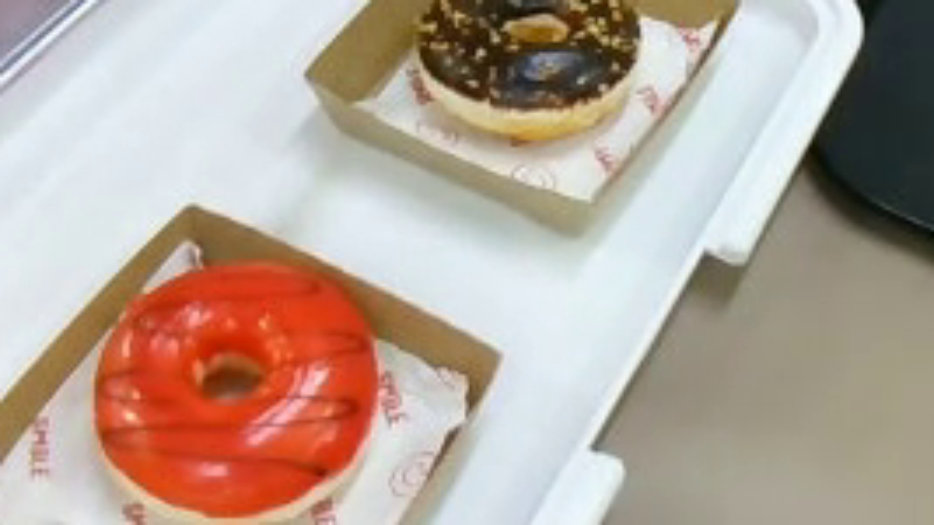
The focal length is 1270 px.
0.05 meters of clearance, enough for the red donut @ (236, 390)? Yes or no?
No.
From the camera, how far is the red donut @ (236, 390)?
~40.6 centimeters.
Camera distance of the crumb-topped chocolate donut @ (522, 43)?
~52.5 centimeters.
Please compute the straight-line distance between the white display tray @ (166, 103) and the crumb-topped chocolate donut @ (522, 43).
~15.5 centimeters.
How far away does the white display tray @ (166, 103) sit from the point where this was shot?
~52.2 centimeters.
